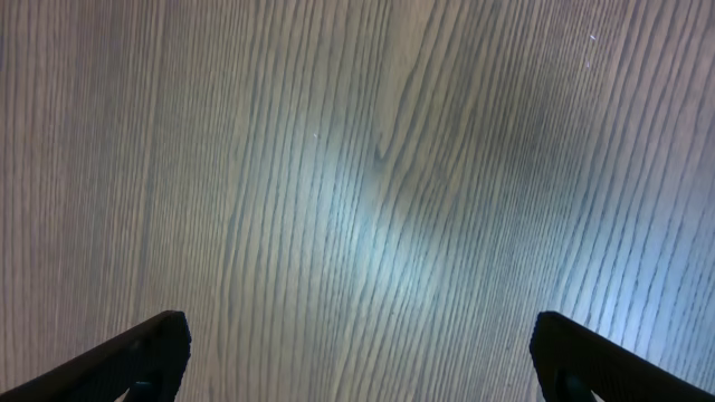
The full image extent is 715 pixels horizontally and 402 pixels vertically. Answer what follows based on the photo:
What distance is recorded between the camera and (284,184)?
31.3 cm

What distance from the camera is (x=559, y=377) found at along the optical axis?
83 millimetres

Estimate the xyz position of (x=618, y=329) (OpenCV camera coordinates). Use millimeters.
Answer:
(212, 105, 288)

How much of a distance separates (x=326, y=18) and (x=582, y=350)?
29.0 centimetres

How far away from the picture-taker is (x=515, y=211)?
0.289m

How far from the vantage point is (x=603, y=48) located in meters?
0.267

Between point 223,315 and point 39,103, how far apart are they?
0.869ft

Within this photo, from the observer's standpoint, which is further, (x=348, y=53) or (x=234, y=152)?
(x=234, y=152)

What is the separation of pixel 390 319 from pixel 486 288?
8.5cm

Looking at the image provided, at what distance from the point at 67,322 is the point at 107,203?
0.439ft

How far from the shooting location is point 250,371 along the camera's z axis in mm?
339

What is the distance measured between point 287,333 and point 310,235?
3.72 inches

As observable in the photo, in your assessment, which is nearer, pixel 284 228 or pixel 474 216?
pixel 474 216

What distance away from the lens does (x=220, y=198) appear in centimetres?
32.3

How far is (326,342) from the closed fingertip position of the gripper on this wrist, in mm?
249

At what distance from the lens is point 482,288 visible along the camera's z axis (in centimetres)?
30.0

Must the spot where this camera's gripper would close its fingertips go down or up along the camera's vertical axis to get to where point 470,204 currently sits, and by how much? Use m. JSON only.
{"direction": "up", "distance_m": 0.030}

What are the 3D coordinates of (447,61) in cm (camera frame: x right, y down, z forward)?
(7.3, -10.8, 28.3)

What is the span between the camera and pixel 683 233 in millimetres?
273

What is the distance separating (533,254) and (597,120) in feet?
0.372

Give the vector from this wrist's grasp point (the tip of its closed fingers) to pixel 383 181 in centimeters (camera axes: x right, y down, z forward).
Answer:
(2.5, -5.0, 20.6)

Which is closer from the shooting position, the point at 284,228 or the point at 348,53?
the point at 348,53

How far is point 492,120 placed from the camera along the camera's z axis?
28.4 cm

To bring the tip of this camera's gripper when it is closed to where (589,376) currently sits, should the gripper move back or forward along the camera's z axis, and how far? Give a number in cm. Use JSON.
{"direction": "back", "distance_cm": 2.3}

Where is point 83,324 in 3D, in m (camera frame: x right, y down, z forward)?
(-0.272, 0.125, 0.359)
